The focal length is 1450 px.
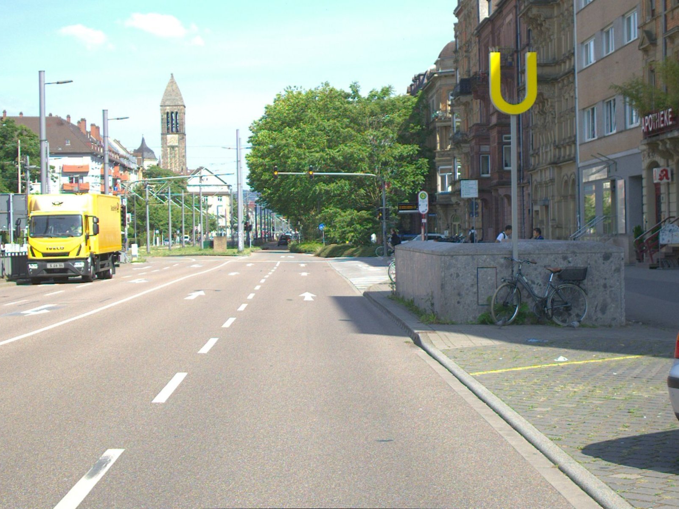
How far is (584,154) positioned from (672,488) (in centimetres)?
6311

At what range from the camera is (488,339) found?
815 inches

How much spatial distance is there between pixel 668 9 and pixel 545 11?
2215cm

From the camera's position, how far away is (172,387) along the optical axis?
569 inches

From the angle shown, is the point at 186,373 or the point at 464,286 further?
the point at 464,286

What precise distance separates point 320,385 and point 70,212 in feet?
129

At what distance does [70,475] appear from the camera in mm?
9176

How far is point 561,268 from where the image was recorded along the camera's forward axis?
24.0 metres

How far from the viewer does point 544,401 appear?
43.2ft

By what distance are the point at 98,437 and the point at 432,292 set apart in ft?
58.7

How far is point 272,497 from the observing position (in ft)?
27.7

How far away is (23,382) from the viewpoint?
582 inches

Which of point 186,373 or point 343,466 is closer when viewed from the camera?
point 343,466

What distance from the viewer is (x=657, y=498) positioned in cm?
834

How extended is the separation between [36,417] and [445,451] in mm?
3726

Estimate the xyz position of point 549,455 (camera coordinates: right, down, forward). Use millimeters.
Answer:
(1471, 1395, 10205)

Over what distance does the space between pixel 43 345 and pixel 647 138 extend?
137 feet

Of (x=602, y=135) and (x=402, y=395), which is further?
(x=602, y=135)

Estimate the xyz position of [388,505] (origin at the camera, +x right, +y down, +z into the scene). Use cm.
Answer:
(28, 143, 833)

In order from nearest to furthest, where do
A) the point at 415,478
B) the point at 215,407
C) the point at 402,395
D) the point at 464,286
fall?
the point at 415,478 → the point at 215,407 → the point at 402,395 → the point at 464,286

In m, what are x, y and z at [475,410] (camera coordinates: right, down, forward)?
(1.17, 1.35, 12.63)

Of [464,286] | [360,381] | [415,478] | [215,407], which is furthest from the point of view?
[464,286]

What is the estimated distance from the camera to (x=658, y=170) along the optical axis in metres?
55.7
